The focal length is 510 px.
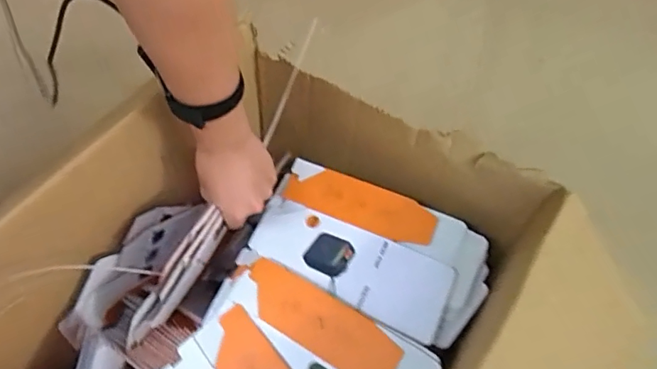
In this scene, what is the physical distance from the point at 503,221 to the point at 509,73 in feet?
4.354

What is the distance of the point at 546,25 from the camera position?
5.716 ft

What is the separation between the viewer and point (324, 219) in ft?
2.024

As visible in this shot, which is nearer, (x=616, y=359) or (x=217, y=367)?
(x=217, y=367)

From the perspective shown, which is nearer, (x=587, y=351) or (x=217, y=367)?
(x=217, y=367)

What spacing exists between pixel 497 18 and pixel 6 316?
1.632 metres

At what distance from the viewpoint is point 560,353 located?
3.151 feet

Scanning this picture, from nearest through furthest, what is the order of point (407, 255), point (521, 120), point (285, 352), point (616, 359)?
point (285, 352)
point (407, 255)
point (616, 359)
point (521, 120)

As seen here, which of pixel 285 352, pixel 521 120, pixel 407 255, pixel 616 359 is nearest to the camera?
pixel 285 352

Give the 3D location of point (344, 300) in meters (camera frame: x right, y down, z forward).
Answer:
(0.017, 0.127, 0.565)

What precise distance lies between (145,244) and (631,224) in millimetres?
1402

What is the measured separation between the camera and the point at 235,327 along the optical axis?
0.547 meters

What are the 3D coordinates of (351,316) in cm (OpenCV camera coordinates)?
(2.5, 14.0, 54.7)

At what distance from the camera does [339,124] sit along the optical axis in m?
0.643

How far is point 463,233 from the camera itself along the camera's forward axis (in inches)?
24.22

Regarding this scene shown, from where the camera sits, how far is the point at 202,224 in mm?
543

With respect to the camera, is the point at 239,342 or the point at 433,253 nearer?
the point at 239,342

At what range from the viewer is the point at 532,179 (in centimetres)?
53.7

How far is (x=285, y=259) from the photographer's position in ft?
1.964

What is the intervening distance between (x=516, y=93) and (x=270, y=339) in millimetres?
1477

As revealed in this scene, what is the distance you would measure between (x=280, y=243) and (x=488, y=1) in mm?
1417

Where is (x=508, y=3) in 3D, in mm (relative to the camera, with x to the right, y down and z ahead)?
(590, -597, 1711)

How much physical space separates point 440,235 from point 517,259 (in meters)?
0.094
